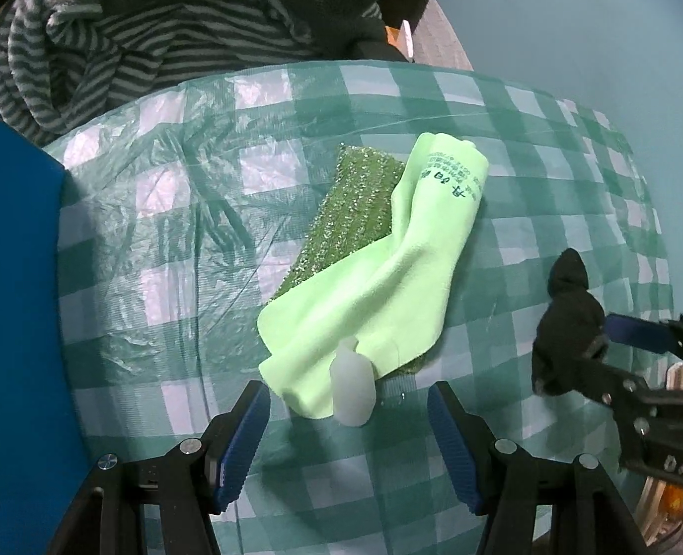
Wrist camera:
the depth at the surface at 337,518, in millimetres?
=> about 134 mm
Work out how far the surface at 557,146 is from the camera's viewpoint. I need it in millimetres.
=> about 190 mm
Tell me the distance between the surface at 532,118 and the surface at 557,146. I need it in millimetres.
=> about 31 mm
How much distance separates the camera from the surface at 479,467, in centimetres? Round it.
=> about 6 cm
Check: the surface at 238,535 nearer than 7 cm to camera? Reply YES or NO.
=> NO
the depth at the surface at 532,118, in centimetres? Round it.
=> about 19 cm
